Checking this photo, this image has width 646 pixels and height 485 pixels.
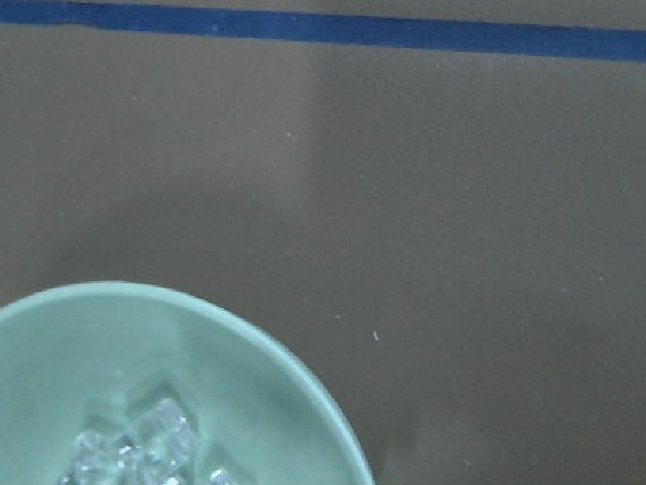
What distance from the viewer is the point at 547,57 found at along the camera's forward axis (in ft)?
0.651

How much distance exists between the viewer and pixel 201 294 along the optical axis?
8.43 inches

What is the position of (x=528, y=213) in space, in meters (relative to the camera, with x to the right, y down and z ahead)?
(0.065, -0.009, 0.198)

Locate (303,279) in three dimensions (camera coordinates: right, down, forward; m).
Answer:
(-0.007, 0.012, 0.209)

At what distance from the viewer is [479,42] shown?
0.663 feet

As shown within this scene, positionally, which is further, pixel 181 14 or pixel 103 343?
pixel 181 14

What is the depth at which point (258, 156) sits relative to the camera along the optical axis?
21.3 centimetres

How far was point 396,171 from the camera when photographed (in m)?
0.205

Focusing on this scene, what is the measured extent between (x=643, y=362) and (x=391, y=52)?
125 millimetres

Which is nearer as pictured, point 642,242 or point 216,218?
point 642,242

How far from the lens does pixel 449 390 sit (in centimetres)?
20.0

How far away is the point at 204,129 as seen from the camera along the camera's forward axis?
216 mm

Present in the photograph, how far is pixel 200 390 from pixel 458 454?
0.083 meters

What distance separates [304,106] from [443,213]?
5.9cm

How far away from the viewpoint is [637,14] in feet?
0.639

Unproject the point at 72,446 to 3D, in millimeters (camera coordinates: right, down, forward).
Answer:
(-78, 63, 198)

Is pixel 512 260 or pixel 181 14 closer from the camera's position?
pixel 512 260

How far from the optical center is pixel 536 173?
0.650ft

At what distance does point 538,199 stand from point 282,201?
0.083 m

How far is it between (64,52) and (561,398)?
8.13 inches
